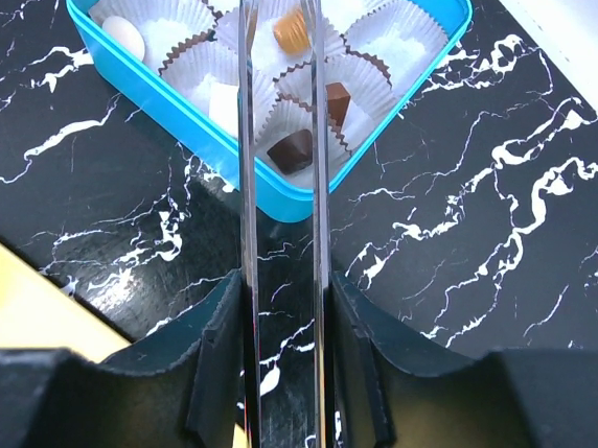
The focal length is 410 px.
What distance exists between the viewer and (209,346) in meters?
0.082

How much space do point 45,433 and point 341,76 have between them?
0.266m

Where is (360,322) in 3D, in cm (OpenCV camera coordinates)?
(1.4, 2.3, 9.5)

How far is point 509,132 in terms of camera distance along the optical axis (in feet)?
1.042

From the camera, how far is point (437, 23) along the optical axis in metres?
0.291

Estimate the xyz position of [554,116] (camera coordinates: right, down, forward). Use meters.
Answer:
(0.205, -0.086, 0.330)

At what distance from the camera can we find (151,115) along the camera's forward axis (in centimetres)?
26.1

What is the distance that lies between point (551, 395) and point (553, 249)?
1.041 ft

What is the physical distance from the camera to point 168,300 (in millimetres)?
242

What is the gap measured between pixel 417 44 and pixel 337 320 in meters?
0.263

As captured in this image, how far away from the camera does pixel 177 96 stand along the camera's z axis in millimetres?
210

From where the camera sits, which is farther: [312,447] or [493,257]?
[493,257]

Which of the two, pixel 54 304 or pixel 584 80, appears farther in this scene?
pixel 584 80

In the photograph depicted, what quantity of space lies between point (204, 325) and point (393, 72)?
0.263 meters

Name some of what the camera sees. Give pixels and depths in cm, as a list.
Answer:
- paper cups [391, 24]: 29.8 cm
- caramel-brown chocolate [289, 29]: 27.2 cm
- teal box [161, 85]: 21.3 cm

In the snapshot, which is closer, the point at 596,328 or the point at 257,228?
the point at 257,228

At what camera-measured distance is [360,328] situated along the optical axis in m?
0.090

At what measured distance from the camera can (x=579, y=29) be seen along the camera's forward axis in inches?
13.31
